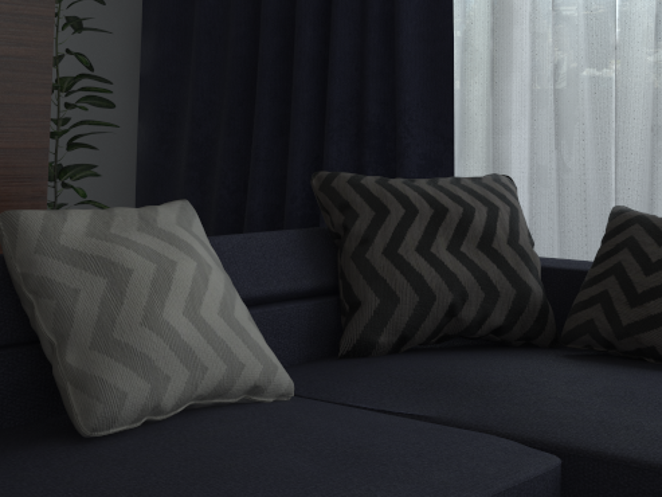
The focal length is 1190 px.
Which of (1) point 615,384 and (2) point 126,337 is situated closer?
(2) point 126,337

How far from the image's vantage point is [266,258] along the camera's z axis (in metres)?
2.88

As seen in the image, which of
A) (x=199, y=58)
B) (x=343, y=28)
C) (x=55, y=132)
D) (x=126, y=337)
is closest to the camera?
(x=126, y=337)

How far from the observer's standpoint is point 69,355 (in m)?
2.18

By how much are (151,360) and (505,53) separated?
2087 millimetres

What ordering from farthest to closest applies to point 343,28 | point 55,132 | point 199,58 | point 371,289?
point 199,58 > point 343,28 > point 55,132 > point 371,289

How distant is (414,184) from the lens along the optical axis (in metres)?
3.06

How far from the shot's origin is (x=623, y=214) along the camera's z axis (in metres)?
2.96

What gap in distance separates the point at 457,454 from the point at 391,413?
1.15 ft

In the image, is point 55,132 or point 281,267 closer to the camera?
point 281,267

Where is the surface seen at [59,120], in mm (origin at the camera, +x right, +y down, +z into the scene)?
(-921, -442, 4153)

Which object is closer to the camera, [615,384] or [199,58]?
[615,384]

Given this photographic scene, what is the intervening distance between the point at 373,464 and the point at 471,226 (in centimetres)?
111

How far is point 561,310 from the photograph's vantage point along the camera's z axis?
3.11m

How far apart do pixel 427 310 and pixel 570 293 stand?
1.41 ft

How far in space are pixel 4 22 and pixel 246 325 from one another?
1.42 meters

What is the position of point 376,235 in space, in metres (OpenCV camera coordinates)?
(0.11, -0.03, 2.96)

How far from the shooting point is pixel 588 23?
3692mm

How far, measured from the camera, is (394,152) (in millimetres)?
4258

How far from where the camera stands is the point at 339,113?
14.1ft

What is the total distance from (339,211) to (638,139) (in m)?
1.16

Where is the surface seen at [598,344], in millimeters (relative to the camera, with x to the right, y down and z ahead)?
(629, 227, 2820)

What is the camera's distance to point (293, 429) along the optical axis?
220cm
